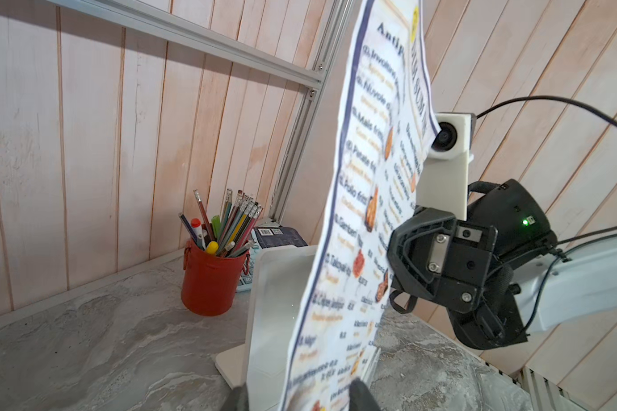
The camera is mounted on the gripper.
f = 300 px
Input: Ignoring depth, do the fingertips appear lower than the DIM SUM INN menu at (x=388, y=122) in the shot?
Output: Yes.
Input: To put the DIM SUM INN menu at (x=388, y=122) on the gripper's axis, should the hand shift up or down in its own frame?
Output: up
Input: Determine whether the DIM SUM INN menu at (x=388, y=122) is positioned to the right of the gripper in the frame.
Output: Yes.
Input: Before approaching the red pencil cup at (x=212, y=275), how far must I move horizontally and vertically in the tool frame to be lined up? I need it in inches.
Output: 5.2 to the left; 7.4 down
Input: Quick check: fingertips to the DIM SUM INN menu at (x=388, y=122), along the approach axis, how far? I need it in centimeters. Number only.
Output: 6.0
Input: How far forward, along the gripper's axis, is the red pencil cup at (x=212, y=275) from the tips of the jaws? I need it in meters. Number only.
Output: 0.319
